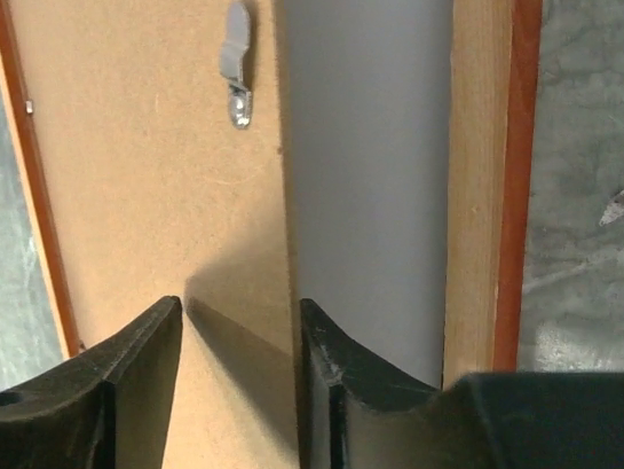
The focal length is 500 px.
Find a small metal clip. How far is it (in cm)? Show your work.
Position in the image: (235, 46)
Edge pixels: (234, 3), (237, 127)
Apparent size = √((237 − 234)² + (127 − 3)²) = 124 px
Real size ≈ 2.6 cm
Distance = focal length × real size ÷ apparent size = 500 × 2.6 ÷ 124 = 10.5 cm
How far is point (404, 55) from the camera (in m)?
0.146
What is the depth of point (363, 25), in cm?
15.3
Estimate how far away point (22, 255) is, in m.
0.469
